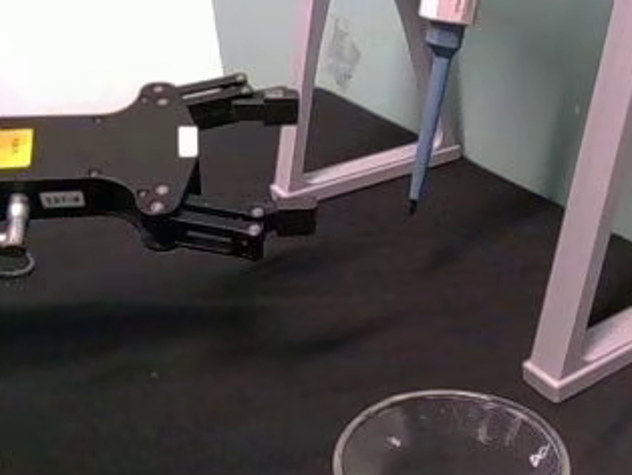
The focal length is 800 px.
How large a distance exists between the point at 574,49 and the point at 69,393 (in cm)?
37.7

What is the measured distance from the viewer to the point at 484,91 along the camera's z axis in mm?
619

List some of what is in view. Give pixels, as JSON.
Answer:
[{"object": "flask", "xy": [451, 469]}]

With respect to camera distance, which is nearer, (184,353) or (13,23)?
(184,353)

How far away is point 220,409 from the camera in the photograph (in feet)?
1.301

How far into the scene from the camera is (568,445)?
350mm

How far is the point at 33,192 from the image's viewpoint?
0.358 meters

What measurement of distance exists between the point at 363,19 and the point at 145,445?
496 mm

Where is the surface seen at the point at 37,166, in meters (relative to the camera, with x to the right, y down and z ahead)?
(-0.119, -0.031, 0.359)

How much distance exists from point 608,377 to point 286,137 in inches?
11.57

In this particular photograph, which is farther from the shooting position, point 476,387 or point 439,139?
point 439,139

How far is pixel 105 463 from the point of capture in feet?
1.219

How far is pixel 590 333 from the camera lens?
1.321ft

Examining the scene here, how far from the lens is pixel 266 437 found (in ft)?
1.229

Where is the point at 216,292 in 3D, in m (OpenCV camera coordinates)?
(-0.059, 0.034, 0.496)

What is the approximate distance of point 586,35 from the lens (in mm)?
507

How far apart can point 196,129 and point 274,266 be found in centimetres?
15.8

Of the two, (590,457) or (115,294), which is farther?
(115,294)
